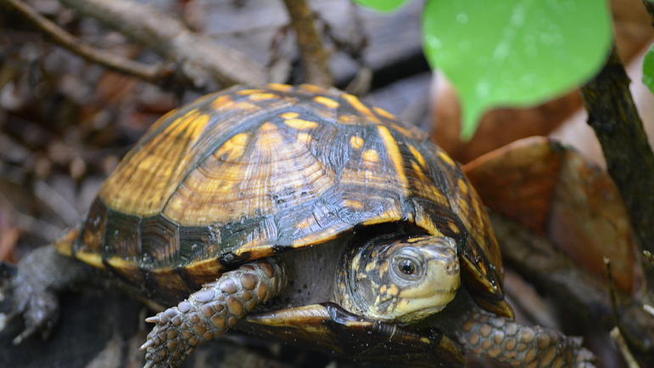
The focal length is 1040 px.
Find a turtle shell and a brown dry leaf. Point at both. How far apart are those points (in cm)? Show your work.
Turtle shell: pixel (274, 190), depth ≈ 30.6 cm
Brown dry leaf: pixel (559, 201), depth ≈ 38.7 cm
Gap in the image plane ≈ 9.8 cm
Depth gap = 38.7 - 30.6 = 8.1 cm
Straight-line distance = √(gap in the image plane² + depth gap²) = √(9.8² + 8.1²) = 12.7 cm
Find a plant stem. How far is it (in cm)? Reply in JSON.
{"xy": [637, 177], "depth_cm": 32.9}
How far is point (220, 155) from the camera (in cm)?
32.0
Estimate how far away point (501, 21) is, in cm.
19.5
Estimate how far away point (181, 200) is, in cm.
31.9
